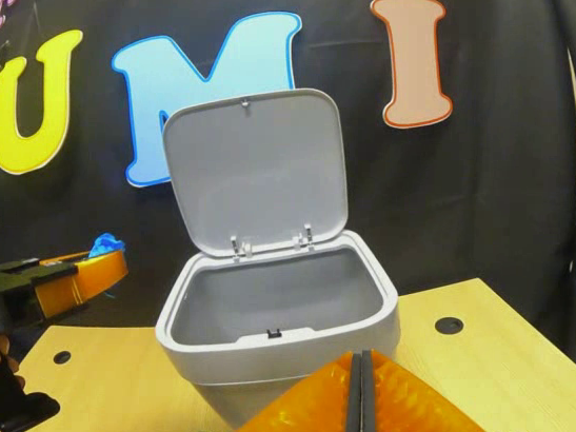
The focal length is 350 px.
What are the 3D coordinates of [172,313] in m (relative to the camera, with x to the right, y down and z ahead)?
(-0.107, 0.097, 0.279)

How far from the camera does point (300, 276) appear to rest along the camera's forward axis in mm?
412

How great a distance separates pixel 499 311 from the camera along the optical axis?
1.743 feet

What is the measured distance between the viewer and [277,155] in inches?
13.71

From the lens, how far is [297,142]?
343mm

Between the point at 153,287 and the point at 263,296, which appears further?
the point at 153,287

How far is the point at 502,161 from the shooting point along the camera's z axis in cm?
57.3

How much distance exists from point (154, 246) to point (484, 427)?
647 millimetres

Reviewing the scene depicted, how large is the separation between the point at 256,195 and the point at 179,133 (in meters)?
0.114

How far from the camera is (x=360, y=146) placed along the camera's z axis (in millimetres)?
573

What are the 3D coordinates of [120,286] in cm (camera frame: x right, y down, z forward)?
(-37.3, 16.8, 65.6)

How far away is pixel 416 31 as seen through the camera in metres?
0.495

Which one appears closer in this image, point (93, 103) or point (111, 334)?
point (93, 103)

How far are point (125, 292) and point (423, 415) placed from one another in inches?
28.14

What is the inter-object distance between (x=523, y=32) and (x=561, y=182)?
1.207 ft

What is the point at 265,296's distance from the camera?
424 mm

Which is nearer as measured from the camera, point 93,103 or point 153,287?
point 93,103

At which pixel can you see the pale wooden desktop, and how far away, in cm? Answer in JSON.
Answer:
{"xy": [527, 397], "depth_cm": 31.5}
